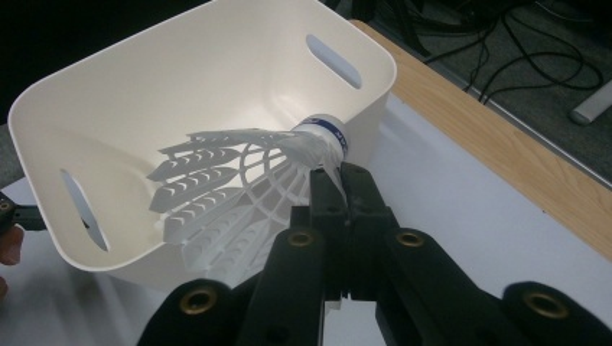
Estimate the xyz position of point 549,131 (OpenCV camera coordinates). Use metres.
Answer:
(0.914, -0.153, 1.168)

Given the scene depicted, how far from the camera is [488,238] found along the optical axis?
0.319 metres

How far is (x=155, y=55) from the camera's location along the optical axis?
0.286 meters

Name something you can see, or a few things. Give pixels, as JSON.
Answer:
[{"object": "white shuttlecock", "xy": [238, 188]}]

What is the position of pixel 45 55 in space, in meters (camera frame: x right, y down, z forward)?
(-0.708, -0.319, 0.848)

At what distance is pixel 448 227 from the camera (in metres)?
0.326

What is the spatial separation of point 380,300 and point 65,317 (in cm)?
34.6

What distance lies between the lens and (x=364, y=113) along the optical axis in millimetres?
222

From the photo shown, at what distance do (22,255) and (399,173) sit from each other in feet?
1.357

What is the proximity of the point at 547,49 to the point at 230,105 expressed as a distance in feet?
5.242

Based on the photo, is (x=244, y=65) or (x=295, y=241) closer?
(x=295, y=241)

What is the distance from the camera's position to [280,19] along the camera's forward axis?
328mm

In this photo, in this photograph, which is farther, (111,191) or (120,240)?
(111,191)

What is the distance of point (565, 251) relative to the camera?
31.0cm

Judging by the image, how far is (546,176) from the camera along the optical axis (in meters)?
0.375

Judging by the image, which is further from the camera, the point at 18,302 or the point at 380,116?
the point at 18,302

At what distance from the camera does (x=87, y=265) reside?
0.171 metres

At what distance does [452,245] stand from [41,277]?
41.6cm
